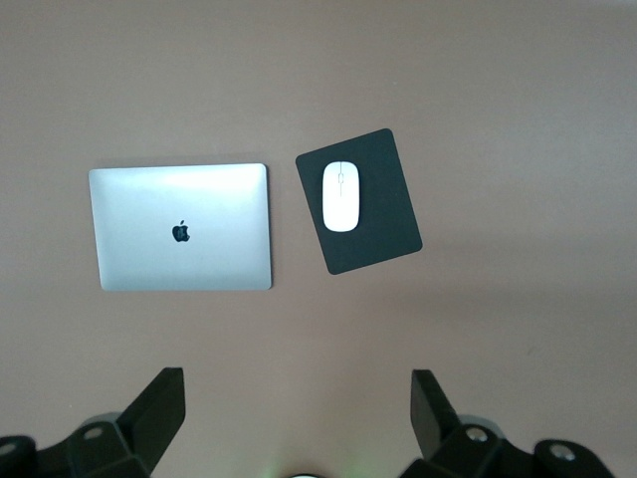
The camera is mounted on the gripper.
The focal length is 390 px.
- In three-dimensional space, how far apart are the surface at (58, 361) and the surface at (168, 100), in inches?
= 20.5
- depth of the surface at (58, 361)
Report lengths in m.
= 0.710
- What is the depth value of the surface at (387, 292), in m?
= 0.662
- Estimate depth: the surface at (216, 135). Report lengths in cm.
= 63.9
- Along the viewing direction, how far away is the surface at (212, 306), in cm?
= 68.0
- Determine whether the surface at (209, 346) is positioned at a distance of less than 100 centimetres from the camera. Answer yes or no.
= Yes.
